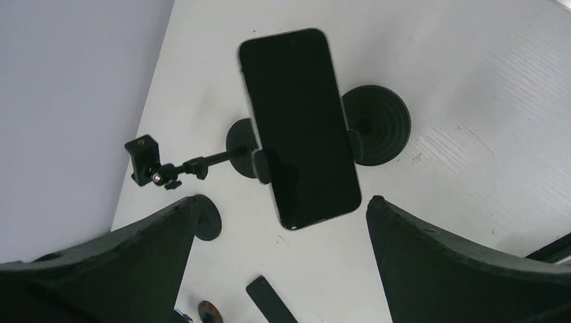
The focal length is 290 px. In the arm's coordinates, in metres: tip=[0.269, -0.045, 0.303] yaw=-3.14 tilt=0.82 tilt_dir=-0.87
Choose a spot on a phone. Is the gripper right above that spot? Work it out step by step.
Phone: at (300, 122)
Spot straight below the gripper: (354, 157)
Gap right in the picture ≈ -0.034 m
Gap up in the picture ≈ 0.027 m
Picture right, in the arm's axes = (cos(yaw), sin(yaw)) = (cos(-3.14), sin(-3.14)) = (-1.000, -0.002)
Picture up, in the arm's axes = (-sin(yaw), cos(yaw)) = (0.002, -1.000)
Move = gap right × picture right + gap up × picture up = -0.034 × (-1.000, -0.002) + 0.027 × (0.002, -1.000) = (0.034, -0.027) m
Target = tip + move = (0.269, -0.045) + (0.034, -0.027) = (0.303, -0.072) m
Length of the move = √(0.034² + (-0.027)²) = 0.043 m
Lined up (within 0.02 m)? 0.043 ≥ 0.02, so no
